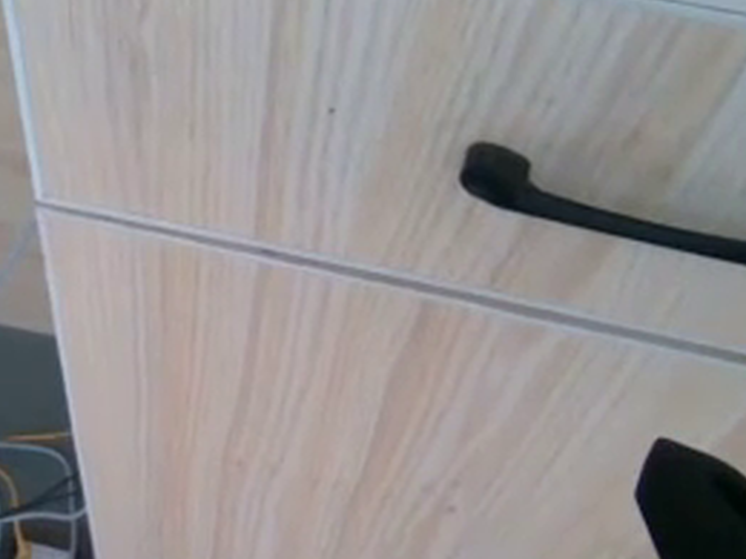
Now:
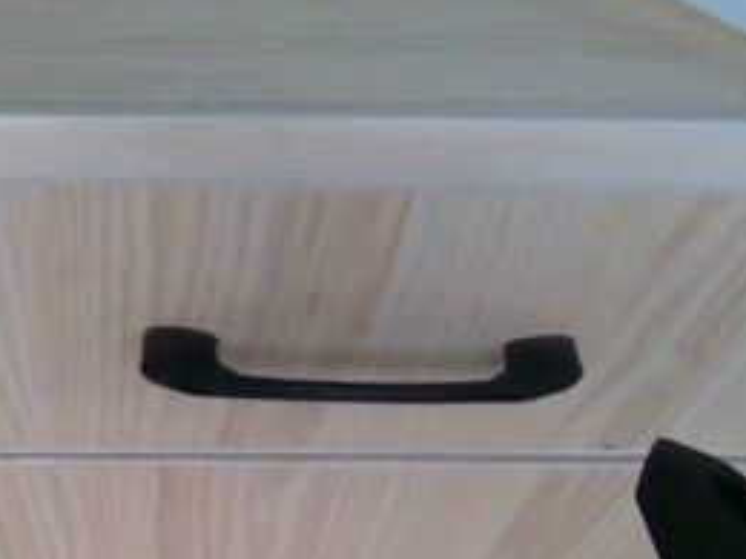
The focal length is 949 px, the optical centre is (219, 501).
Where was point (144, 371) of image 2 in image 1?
[462, 182]
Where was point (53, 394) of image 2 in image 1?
[364, 198]
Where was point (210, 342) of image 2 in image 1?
[525, 168]
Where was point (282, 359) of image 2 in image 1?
[582, 200]
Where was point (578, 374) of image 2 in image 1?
out of view
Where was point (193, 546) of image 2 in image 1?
[416, 403]
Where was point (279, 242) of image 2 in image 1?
[627, 68]
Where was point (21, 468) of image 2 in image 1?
[301, 278]
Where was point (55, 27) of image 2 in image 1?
out of view
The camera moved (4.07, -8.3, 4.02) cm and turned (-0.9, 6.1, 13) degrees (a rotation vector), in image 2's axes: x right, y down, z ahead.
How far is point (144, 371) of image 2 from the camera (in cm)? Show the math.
Same point in image 1: (462, 182)
Lens distortion: small
With the camera's turn undone = (462, 182) rotated by (0.9, -6.1, -13) degrees = (281, 136)
Shift in y = 136 − 371 = -235 px
Pixels from centre = 136 − 501 = -365 px
Depth = (focal length × move down − pixels from centre × move ahead) ÷ shift = (949 × (-8.3) − (-365) × 4.02) ÷ (-235) = (-7876.7 − (-1467.3)) ÷ (-235) = -6409.4 ÷ (-235) = 27.3 cm
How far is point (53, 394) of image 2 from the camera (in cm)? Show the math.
Same point in image 1: (364, 198)
Lens distortion: small
With the camera's turn undone = (364, 198) rotated by (0.9, -6.1, -13) degrees = (190, 170)
Shift in y = 170 − 394 = -224 px
Pixels from centre = 170 − 501 = -331 px
Depth = (focal length × move down − pixels from centre × move ahead) ÷ shift = (949 × (-8.3) − (-331) × 4.02) ÷ (-224) = (-7876.7 − (-1330.62)) ÷ (-224) = -6546.08 ÷ (-224) = 29.2 cm
